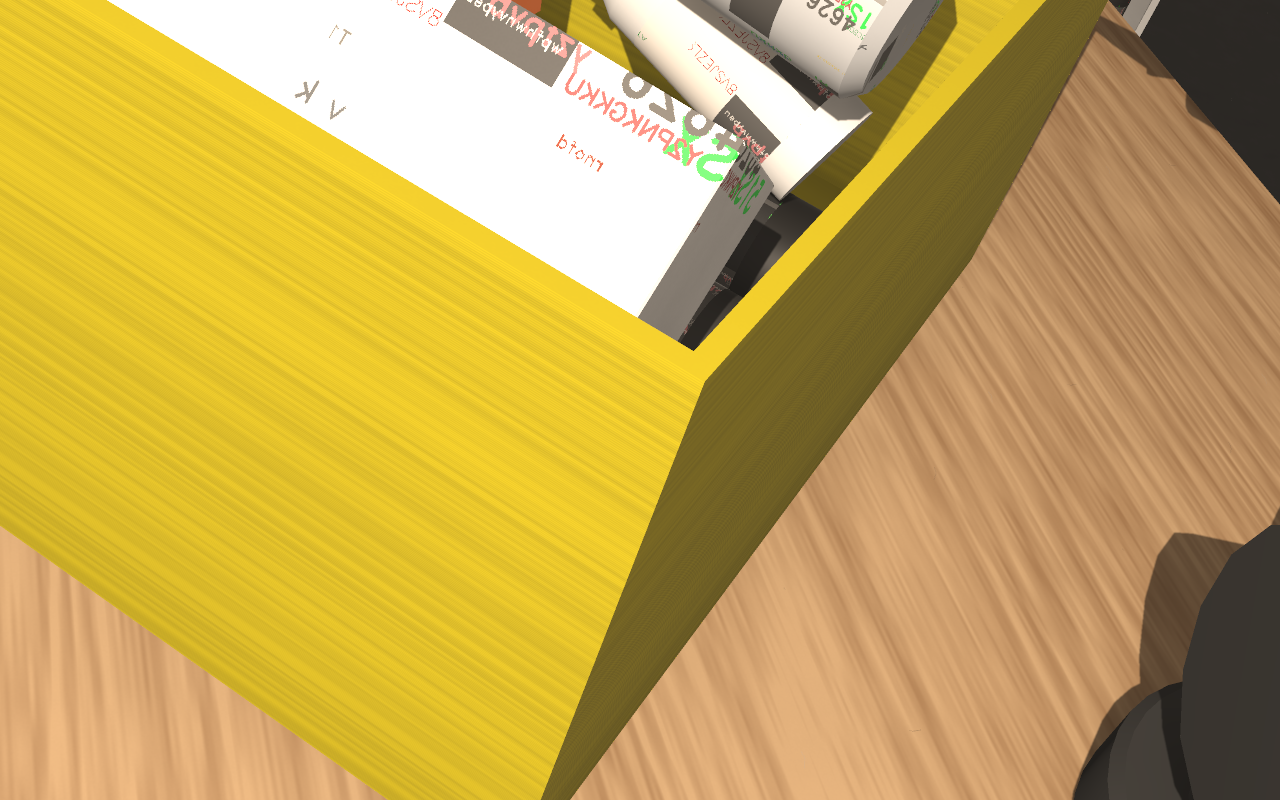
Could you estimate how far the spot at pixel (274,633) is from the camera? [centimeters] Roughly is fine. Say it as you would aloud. forty-five centimetres
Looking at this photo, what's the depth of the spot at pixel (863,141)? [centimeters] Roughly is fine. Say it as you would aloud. seventy-two centimetres
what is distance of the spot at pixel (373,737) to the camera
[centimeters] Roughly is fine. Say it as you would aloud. forty-five centimetres
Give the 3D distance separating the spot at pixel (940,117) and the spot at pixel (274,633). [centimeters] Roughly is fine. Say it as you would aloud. twenty-four centimetres
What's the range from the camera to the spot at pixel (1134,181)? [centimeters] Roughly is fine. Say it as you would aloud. eighty-one centimetres
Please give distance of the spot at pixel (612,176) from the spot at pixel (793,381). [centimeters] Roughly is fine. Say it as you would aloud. eight centimetres
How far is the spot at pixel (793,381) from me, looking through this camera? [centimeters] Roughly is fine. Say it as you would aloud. forty-one centimetres
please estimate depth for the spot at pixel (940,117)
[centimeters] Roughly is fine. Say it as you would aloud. thirty-nine centimetres
